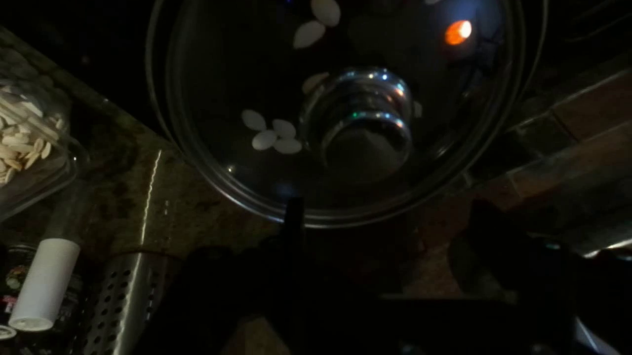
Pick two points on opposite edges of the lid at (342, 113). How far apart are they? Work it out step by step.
Actual span ≈ 19.7 cm
Edge pixels: (169, 113), (504, 113)
Span in the image = 504 − 169 = 335 px
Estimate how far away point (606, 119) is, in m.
0.331
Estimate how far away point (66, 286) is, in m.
0.406
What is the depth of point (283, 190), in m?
0.261
